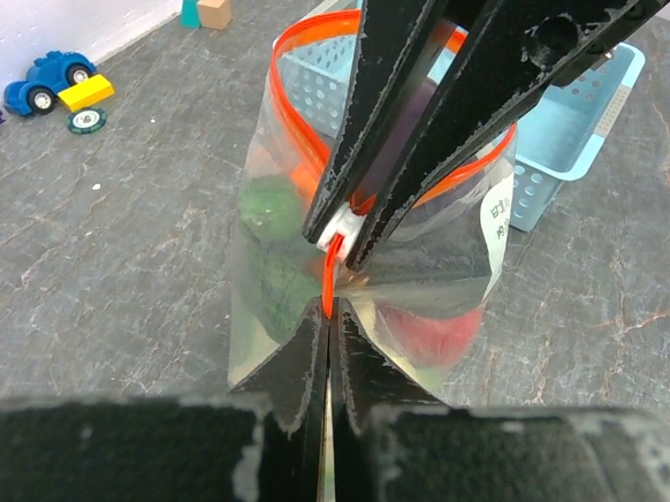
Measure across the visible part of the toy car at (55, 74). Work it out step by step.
Real span ≈ 9.3 cm
Opposite edges: (13, 112), (79, 53)
Span in pixels = √((79 − 13)² + (112 − 53)²) = 89 px
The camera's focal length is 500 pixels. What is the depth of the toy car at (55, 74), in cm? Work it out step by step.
Distance from the camera = focal length × real span ÷ span in pixels = 500 × 9.3 ÷ 89 = 52.2 cm
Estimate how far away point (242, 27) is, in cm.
62.0
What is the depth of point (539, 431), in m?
0.033
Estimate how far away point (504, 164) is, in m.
0.209
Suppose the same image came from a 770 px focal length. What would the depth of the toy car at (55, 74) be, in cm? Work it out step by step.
Distance from the camera = focal length × real span ÷ span in pixels = 770 × 9.3 ÷ 89 = 80.5 cm
